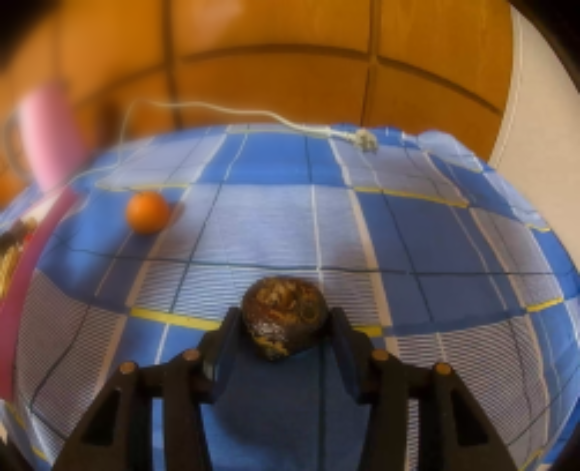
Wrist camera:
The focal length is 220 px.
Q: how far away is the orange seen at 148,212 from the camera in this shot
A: Approximately 15.8 cm.
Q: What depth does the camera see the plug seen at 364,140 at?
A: 28.7 cm.
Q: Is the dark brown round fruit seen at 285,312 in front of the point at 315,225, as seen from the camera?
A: Yes
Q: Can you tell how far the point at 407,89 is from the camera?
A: It's about 29.8 cm away.
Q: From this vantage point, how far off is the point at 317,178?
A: It's about 23.1 cm away.
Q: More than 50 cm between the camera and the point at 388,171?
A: No
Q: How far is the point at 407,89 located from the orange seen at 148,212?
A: Roughly 47.5 cm in a straight line.
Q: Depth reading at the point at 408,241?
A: Its depth is about 17.2 cm.
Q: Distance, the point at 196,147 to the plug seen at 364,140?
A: The distance is about 25.6 cm.
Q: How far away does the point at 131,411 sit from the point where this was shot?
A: It's about 4.3 cm away.
